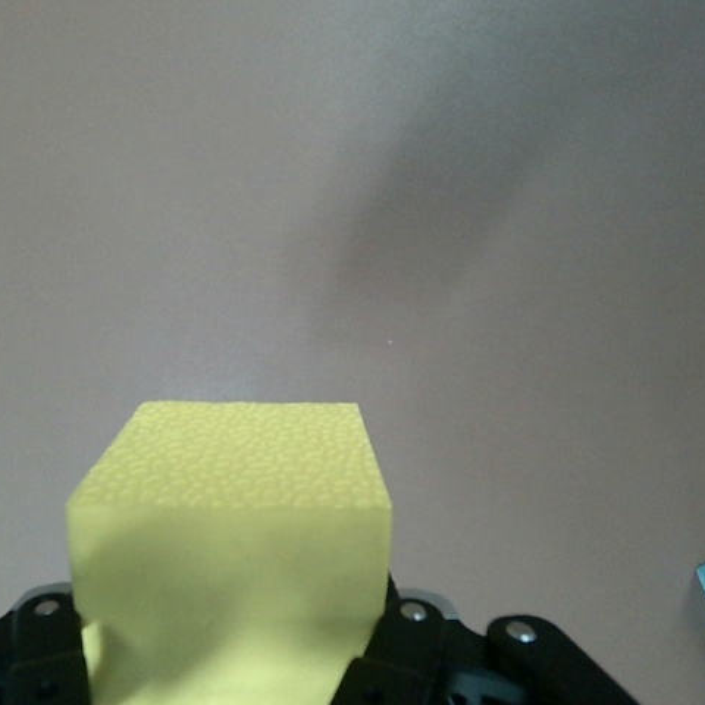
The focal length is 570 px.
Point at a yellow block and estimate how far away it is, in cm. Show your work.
Pixel: (228, 525)
Opposite edges: (69, 553), (388, 553)
Apparent span = 388 - 69 = 319 px
True span ≈ 5.9 cm
Depth = focal length * true span / apparent span = 570 * 5.9 / 319 = 10.5 cm
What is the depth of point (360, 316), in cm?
34.9
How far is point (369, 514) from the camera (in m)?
0.10
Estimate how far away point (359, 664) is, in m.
0.09
